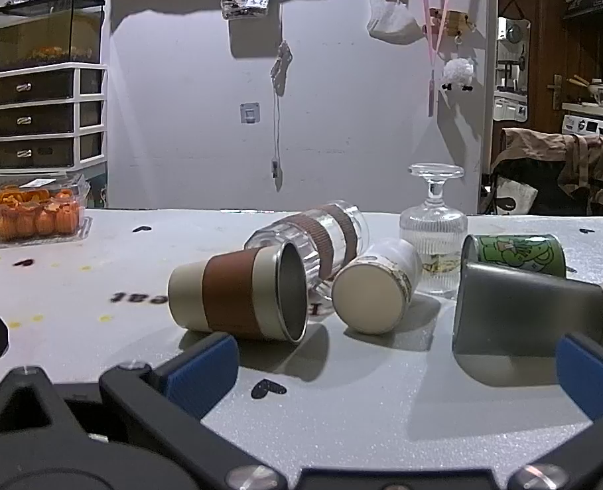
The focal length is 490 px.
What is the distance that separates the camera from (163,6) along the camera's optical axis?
50.51 inches

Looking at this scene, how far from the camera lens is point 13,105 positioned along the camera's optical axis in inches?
46.89

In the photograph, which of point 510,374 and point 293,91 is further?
point 293,91

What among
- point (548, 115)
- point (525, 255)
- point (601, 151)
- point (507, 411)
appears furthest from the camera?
point (548, 115)

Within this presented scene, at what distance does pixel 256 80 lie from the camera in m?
1.321

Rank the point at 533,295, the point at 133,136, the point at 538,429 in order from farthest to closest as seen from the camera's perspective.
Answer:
the point at 133,136 → the point at 533,295 → the point at 538,429

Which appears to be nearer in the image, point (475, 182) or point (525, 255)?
point (525, 255)

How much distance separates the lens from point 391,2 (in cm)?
119.9

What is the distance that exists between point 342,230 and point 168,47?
108.0 centimetres

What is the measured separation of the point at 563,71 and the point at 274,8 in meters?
2.698

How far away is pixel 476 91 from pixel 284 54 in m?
0.542

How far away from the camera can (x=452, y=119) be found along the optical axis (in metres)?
1.278

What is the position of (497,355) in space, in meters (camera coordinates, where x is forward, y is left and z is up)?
(0.360, -0.151, -0.089)

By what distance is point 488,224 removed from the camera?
70.1 cm

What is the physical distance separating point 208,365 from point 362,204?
1.288 m

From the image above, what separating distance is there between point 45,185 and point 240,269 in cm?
51.5

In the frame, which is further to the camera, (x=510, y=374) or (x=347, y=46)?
(x=347, y=46)

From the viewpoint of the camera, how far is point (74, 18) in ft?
3.798

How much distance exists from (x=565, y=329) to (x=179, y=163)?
4.159 feet

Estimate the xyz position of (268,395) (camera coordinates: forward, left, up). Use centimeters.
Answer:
(33.1, 2.5, -10.3)

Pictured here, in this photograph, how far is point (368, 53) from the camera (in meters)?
1.257

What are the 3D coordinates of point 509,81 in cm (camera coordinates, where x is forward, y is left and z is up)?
(318.6, -147.0, 118.3)

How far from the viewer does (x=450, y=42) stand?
3.951ft
